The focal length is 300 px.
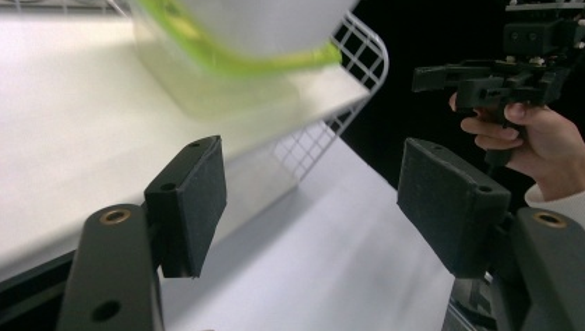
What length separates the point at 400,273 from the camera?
1.608 feet

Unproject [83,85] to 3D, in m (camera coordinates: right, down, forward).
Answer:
(-0.122, -0.047, 0.176)

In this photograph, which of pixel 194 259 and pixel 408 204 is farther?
pixel 408 204

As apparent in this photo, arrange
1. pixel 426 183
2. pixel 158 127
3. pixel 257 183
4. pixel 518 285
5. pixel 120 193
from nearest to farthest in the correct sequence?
pixel 518 285, pixel 426 183, pixel 120 193, pixel 158 127, pixel 257 183

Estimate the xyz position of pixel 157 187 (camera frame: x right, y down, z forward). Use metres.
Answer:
(-0.034, 0.006, 0.076)

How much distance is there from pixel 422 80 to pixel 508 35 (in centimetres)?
10.1

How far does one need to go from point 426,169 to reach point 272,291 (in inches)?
12.61

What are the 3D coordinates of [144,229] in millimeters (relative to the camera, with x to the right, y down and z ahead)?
(-33, 14, 67)

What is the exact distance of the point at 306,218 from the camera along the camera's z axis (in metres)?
0.471

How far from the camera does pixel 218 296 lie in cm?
33.5

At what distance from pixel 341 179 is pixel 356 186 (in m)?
0.035

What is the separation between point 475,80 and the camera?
26.1 centimetres

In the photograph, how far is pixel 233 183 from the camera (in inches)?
16.95

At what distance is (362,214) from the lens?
0.538 metres

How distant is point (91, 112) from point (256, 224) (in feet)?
0.929

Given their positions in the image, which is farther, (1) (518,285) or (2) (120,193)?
(2) (120,193)

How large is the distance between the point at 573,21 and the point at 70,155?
0.403m

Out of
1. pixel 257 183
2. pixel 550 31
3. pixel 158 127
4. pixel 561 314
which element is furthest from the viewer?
pixel 257 183

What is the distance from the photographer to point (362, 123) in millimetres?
747

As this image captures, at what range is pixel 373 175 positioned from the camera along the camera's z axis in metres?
0.636

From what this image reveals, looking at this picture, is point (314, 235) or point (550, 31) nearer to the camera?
point (550, 31)

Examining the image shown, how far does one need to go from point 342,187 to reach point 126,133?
0.438 metres

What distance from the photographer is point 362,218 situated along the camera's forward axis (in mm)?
531
